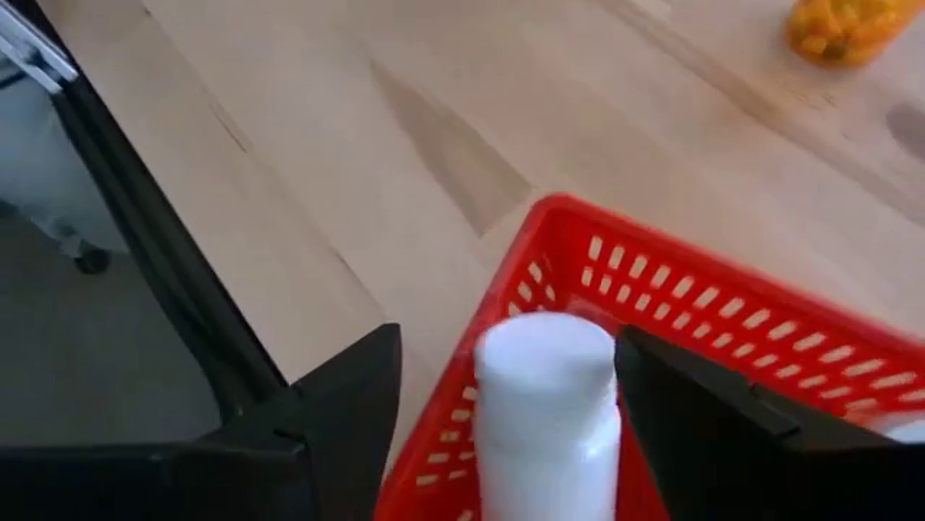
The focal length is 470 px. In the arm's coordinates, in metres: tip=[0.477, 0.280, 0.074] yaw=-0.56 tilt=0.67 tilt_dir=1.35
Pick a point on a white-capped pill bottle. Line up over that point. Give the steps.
White-capped pill bottle: pixel (547, 379)
Going straight down, the gripper lands at: (521, 344)
Gap right in the image ≈ 0.006 m
Gap up in the image ≈ -0.009 m
Image right, in the arm's axes = (cos(yaw), sin(yaw)) = (cos(-0.56), sin(-0.56)) = (0.847, -0.531)
Image up, in the arm's axes = (-sin(yaw), cos(yaw)) = (0.531, 0.847)
Move = gap right * image right + gap up * image up = 0.006 * (0.847, -0.531) + (-0.009) * (0.531, 0.847) = (0.000, -0.011) m
Target = tip + move = (0.477, 0.280) + (0.000, -0.011) = (0.477, 0.269) m
Length of the move = sqrt(0.000^2 + (-0.011)^2) = 0.011 m
Already lined up (within 0.02 m)? 0.011 < 0.02, so yes
